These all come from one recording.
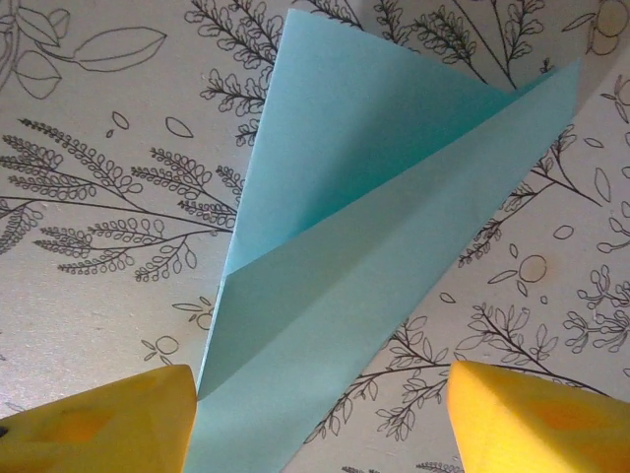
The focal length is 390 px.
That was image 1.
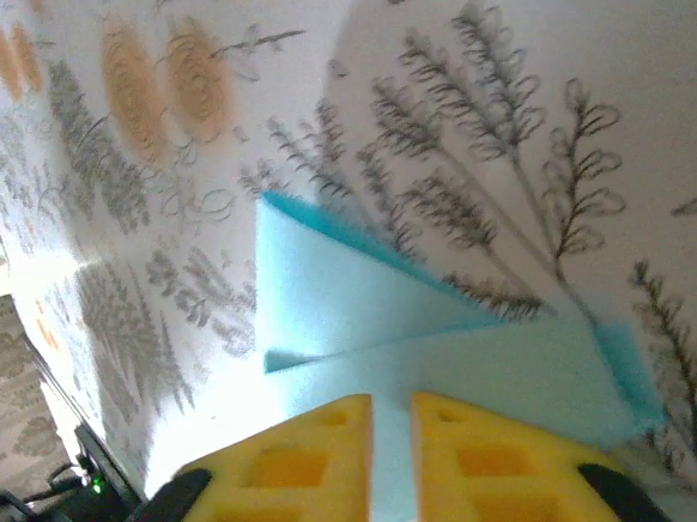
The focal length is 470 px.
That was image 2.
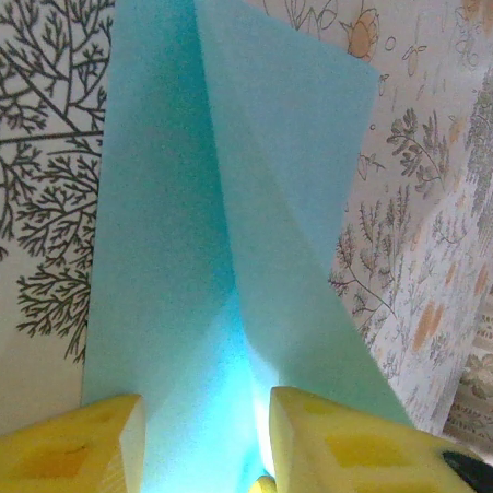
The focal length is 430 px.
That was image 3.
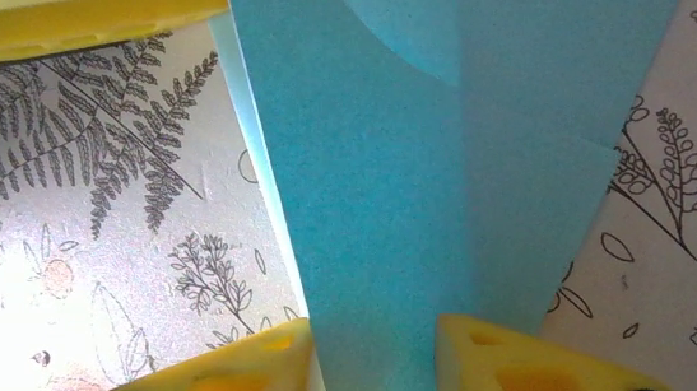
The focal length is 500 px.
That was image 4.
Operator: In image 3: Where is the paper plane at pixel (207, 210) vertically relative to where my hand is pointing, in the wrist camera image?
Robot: up 3.9 centimeters
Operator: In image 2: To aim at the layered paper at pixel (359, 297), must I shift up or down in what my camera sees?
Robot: up
